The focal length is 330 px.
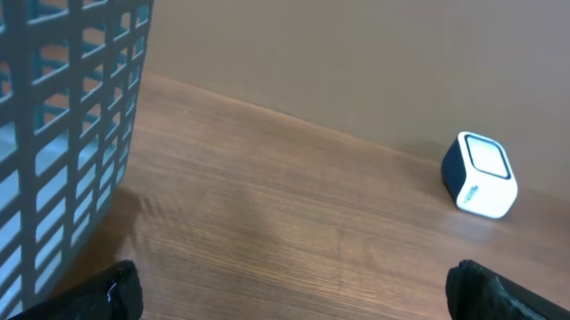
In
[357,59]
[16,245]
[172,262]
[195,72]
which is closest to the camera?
[16,245]

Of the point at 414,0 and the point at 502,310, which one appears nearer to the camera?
the point at 502,310

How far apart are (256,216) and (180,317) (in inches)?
5.49

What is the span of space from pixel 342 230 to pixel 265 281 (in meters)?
0.13

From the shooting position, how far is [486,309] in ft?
0.26

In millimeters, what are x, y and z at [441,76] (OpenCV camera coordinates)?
(273, -147, 560)

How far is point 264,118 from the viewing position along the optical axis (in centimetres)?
59.0

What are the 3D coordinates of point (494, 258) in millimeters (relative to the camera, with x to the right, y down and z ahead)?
(282, 133, 423)

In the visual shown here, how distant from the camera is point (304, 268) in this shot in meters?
0.33

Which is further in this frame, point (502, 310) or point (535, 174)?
point (535, 174)

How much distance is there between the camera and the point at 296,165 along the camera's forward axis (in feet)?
1.60

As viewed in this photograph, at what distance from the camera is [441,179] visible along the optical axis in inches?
22.80

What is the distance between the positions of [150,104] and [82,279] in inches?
12.65

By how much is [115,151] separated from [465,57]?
544 millimetres

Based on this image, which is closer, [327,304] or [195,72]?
[327,304]

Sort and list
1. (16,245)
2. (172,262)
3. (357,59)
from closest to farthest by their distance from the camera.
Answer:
1. (16,245)
2. (172,262)
3. (357,59)

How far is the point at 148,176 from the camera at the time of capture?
1.248 feet

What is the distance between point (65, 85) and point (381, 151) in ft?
1.76

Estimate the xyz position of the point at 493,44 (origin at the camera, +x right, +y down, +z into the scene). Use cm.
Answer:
(34.4, -19.0, 52.1)

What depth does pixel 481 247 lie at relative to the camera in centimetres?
43.7

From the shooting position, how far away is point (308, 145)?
0.55m

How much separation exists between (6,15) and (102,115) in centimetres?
12.4

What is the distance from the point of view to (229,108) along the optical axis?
0.58 meters
